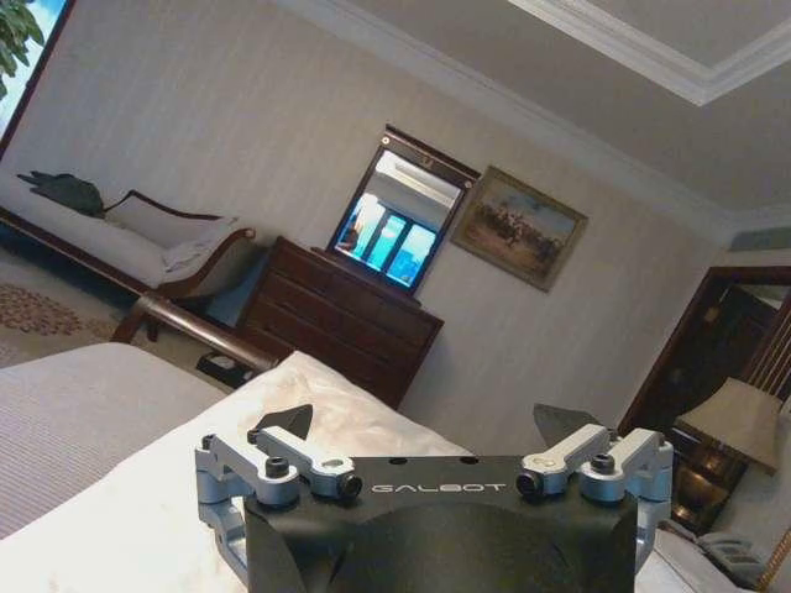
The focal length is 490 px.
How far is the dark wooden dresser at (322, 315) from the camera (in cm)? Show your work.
Actual size ≈ 109.9 cm
Edge pixels: (257, 283), (419, 364)
Size in pixels = √((419 - 257)² + (364 - 283)²) = 181 px
Depth = focal length × actual size / size in pixels = 490 × 109.9 / 181 = 297.5 cm
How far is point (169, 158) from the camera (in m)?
3.354
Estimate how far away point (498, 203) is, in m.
3.389
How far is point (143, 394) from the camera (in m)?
1.214
